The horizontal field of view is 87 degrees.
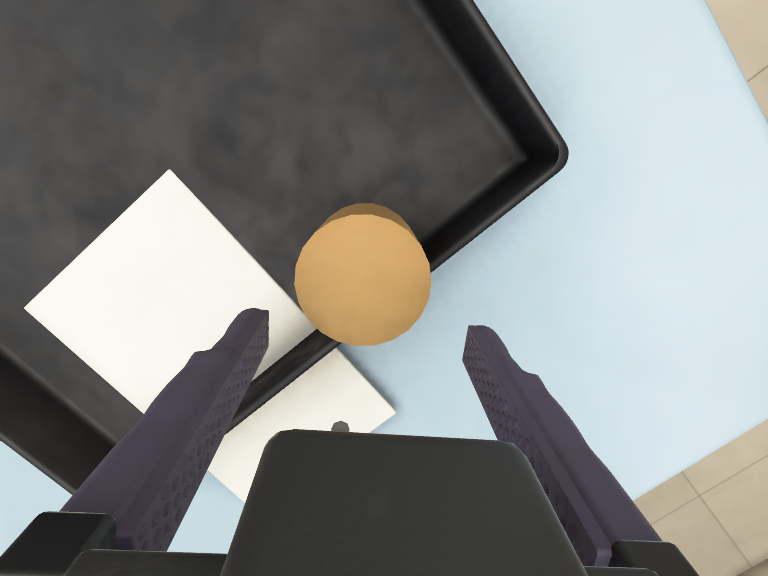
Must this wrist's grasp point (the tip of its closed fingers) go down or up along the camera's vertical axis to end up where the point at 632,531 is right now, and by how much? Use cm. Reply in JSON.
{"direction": "down", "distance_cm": 2.7}

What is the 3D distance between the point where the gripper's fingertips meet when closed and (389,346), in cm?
12.3

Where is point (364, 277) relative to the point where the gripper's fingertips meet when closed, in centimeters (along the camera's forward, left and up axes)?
(-1.0, 0.1, 2.4)

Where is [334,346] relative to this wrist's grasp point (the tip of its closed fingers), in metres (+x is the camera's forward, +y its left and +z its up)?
(0.066, 0.022, -0.014)

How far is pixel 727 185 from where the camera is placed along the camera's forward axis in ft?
0.857

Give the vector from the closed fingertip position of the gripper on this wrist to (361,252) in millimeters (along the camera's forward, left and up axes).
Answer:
(-12, 2, 33)

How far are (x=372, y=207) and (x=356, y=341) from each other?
0.063 m

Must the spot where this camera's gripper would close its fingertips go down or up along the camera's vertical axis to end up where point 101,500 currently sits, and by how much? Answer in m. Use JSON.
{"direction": "down", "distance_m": 0.018}

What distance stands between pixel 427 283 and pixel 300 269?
2.02 inches

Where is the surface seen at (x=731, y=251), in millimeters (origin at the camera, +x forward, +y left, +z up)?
(273, -234, 25)

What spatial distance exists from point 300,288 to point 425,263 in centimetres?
5.1

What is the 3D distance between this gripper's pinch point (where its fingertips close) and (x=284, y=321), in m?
0.121

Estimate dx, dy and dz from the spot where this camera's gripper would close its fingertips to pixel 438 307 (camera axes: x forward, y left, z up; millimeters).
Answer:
(113, -44, 6)

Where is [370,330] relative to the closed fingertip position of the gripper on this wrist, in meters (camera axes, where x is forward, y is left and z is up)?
(-0.003, -0.001, 0.002)

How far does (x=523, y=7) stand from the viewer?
0.761ft

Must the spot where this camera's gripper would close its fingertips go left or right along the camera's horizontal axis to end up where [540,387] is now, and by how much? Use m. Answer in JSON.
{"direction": "right", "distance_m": 0.054}

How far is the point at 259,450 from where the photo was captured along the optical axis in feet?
0.983

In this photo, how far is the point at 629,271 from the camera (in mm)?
276

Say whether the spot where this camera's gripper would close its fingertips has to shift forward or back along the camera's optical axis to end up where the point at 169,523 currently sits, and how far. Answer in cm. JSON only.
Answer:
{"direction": "back", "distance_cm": 8.6}

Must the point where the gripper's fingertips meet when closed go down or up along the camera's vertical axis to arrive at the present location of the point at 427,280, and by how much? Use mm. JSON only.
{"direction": "up", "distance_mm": 23}
